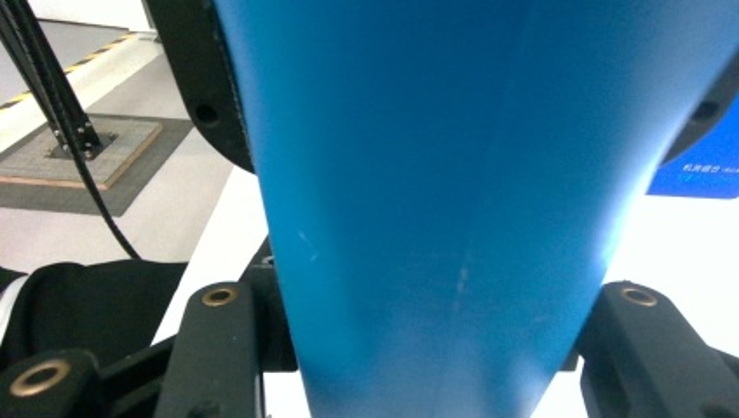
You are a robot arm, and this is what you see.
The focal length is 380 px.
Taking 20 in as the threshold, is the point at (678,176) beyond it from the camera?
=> no
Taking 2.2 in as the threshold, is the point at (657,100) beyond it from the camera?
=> no
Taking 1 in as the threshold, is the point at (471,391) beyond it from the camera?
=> yes
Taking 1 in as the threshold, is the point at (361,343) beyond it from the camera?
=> yes
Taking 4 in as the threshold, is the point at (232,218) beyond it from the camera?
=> yes
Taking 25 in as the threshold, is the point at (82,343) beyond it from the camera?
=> no
